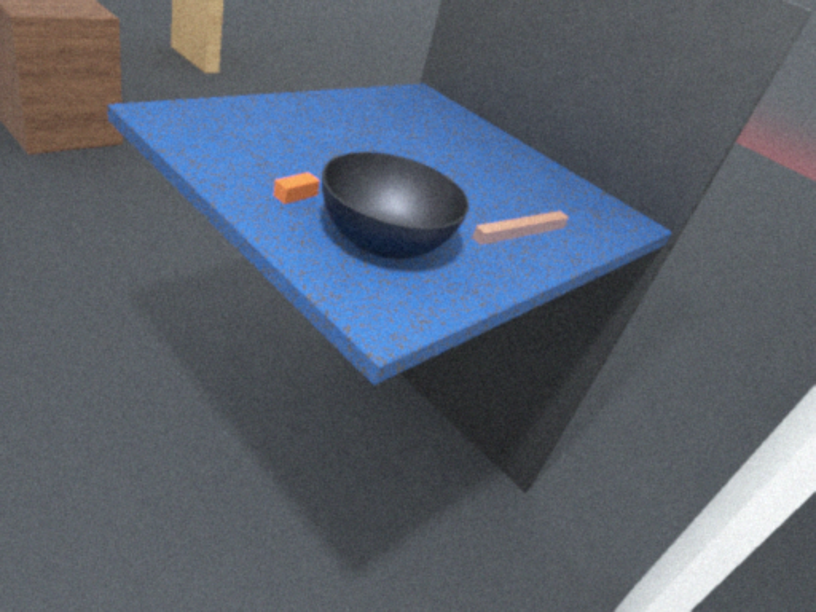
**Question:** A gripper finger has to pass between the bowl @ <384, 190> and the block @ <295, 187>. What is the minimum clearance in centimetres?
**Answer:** 4 centimetres

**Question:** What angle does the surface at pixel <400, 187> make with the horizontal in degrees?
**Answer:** 62°

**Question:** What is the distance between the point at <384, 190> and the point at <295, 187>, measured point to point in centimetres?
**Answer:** 13 centimetres

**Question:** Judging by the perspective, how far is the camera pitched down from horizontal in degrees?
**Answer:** 36°

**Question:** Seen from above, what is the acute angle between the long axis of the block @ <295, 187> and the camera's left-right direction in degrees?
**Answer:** 48°

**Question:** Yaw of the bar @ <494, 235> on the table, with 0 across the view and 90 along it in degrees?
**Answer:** 36°

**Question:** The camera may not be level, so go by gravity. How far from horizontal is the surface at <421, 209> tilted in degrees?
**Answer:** 52°

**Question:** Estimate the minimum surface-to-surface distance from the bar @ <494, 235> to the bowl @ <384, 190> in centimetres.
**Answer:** 6 centimetres

